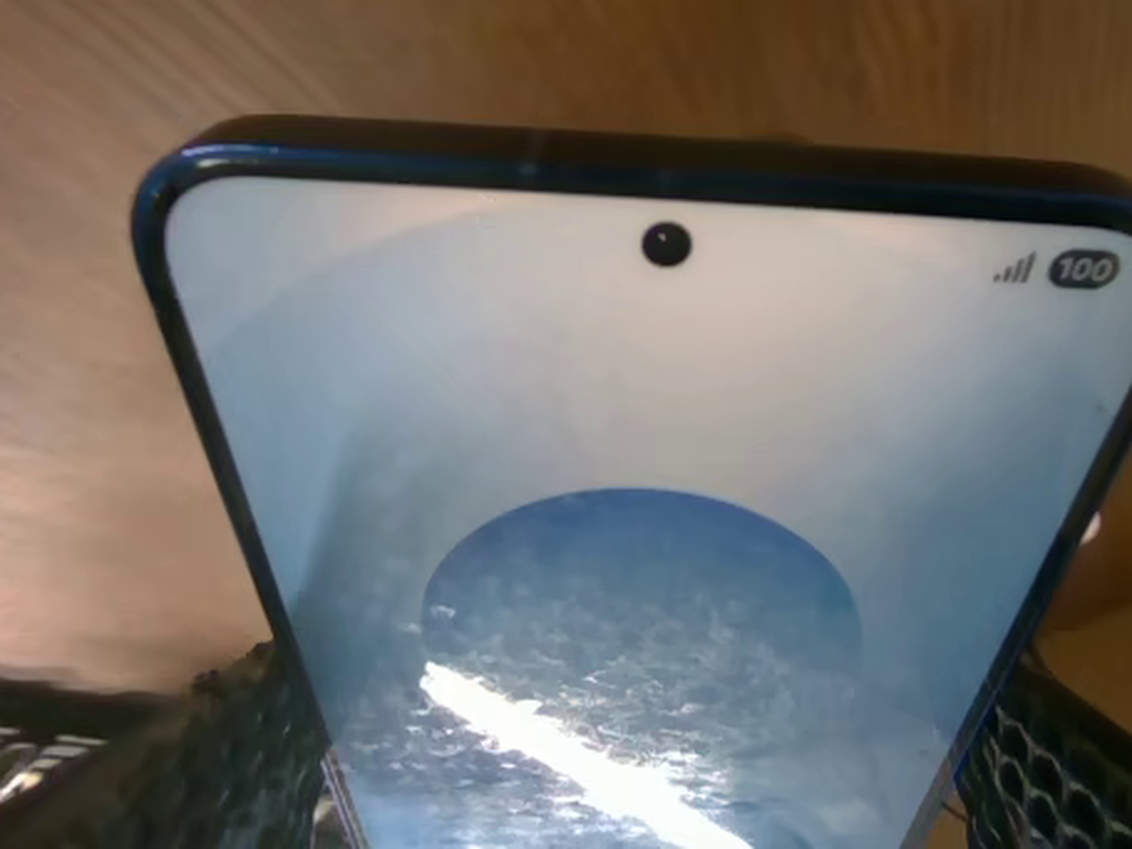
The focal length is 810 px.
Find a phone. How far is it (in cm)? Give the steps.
Pixel: (669, 405)
Edge pixels: (217, 475), (1085, 521)
Size in the image = sqrt((1085 - 217)^2 + (521 - 475)^2) = 869 px
True size ≈ 7.3 cm
Depth = focal length * true size / size in the image = 810 * 7.3 / 869 = 6.8 cm
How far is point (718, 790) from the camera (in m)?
0.089
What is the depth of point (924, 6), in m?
0.222
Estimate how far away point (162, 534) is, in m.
0.331
